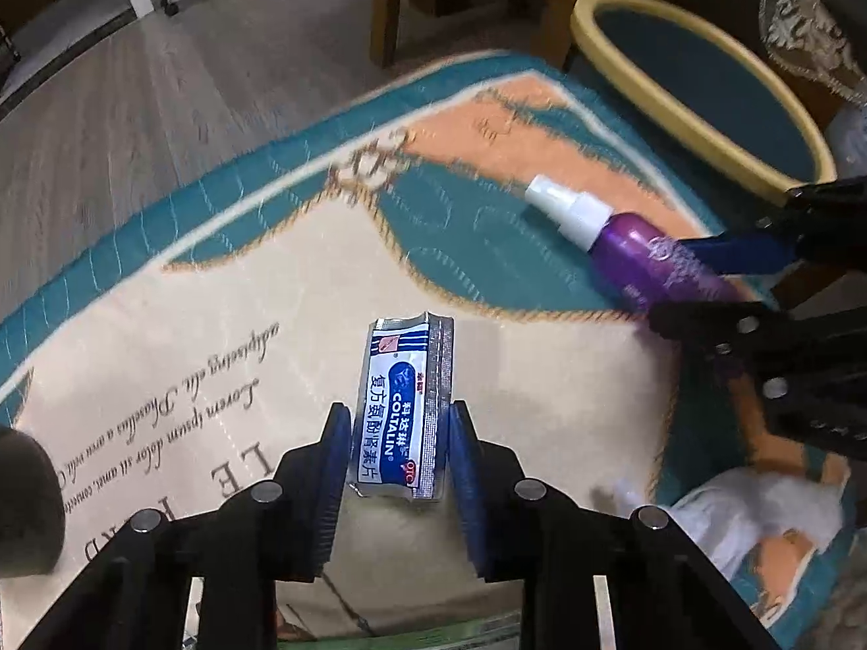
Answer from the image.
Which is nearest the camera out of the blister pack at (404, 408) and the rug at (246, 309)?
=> The blister pack
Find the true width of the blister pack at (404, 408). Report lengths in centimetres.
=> 2.8 centimetres
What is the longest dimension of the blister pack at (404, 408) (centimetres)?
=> 5.5 centimetres
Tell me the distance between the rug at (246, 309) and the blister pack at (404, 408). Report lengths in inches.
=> 3.4 inches
